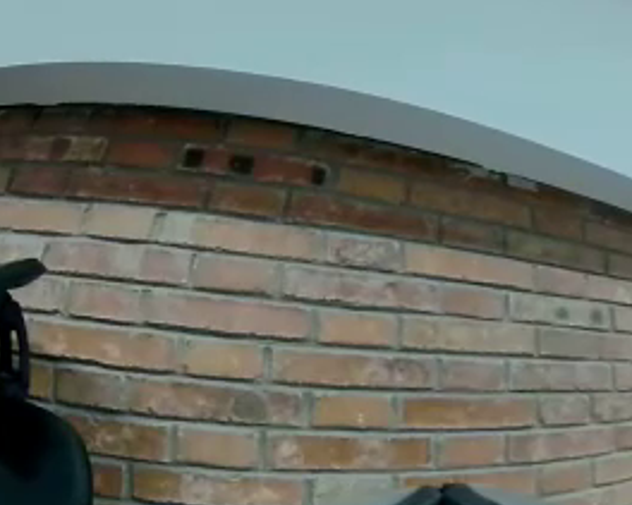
Who's farther from the camera here, the surface at 494,472 or the surface at 429,192?
Answer: surface at 429,192
Who's farther from the camera here, the surface at 166,283 or the surface at 329,465?
Answer: surface at 166,283
please estimate depth for the surface at 211,101
In cm, please. No need to be exact.
Answer: 54
Report the depth value at the surface at 228,321. In cm, please. No need to be exact.
Answer: 51
Give me the depth of the surface at 259,63. In cm, please. No need to be exact.
Answer: 47
